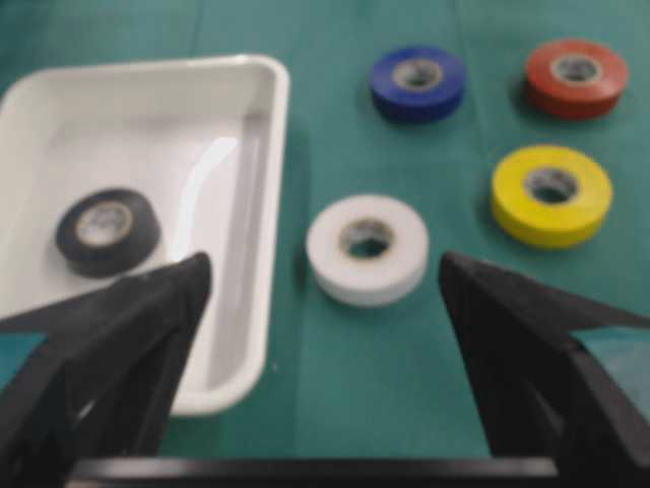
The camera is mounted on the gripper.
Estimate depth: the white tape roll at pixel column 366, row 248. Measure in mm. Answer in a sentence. The white tape roll at pixel column 366, row 248 has a depth from the camera of 427 mm.
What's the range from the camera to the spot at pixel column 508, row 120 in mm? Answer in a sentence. Relative to the camera, the spot at pixel column 508, row 120 sits at a depth of 491 mm.
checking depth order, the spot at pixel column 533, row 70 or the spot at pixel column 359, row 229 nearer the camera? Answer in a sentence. Looking at the spot at pixel column 533, row 70 and the spot at pixel column 359, row 229, what sits nearer the lens is the spot at pixel column 359, row 229.
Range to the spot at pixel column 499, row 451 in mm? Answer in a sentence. The distance between the lens and the spot at pixel column 499, row 451 is 127 mm.
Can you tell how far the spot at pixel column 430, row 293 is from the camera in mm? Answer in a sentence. The distance between the lens and the spot at pixel column 430, row 293 is 402 mm.
